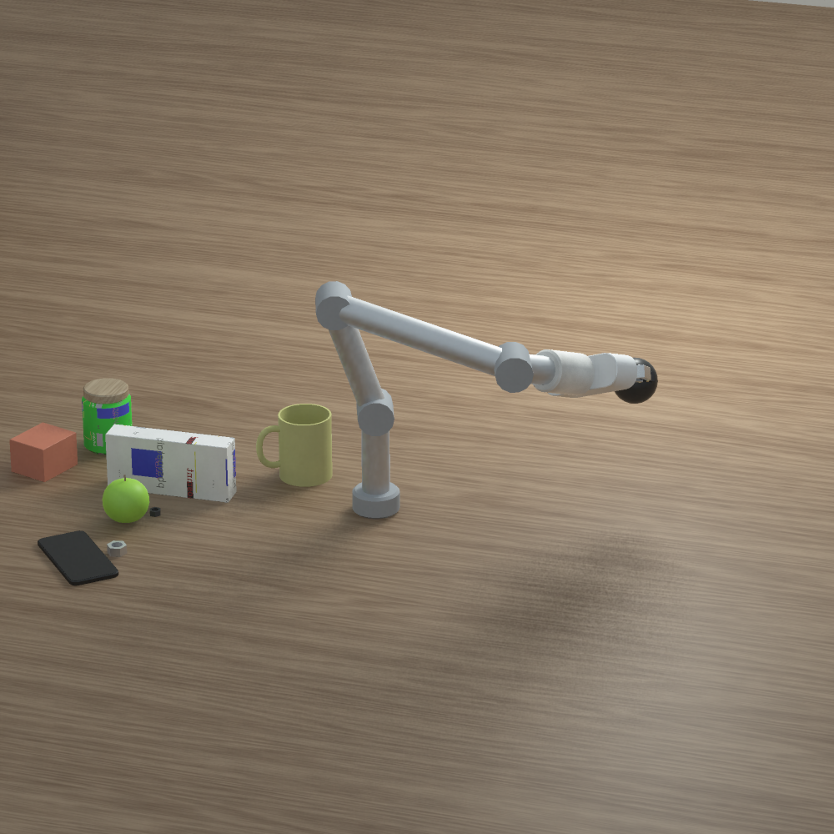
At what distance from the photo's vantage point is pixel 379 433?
4.809 m

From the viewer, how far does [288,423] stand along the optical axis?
493.2cm

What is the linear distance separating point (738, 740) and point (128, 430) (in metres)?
1.165

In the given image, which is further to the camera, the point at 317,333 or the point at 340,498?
the point at 317,333

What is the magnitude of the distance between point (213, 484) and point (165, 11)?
2500mm

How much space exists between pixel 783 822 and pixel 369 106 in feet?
9.258

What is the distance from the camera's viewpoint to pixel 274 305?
5.629 metres

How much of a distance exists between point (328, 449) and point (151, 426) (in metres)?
0.355

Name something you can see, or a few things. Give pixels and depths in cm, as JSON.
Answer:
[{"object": "mug", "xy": [301, 444], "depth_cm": 493.8}, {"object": "nut", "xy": [117, 549], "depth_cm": 474.6}]

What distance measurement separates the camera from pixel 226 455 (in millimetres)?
4884

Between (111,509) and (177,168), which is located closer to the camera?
(111,509)

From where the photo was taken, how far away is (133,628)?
4550 mm

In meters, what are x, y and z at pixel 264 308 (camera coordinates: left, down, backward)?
(0.263, -0.188, -5.619)

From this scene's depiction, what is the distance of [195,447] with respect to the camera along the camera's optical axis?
4892 millimetres

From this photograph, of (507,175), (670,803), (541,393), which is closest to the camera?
(670,803)

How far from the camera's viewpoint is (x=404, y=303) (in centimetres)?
563.4

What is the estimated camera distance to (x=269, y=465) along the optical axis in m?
4.975

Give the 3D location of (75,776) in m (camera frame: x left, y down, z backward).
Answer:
(0.440, 0.463, -4.181)
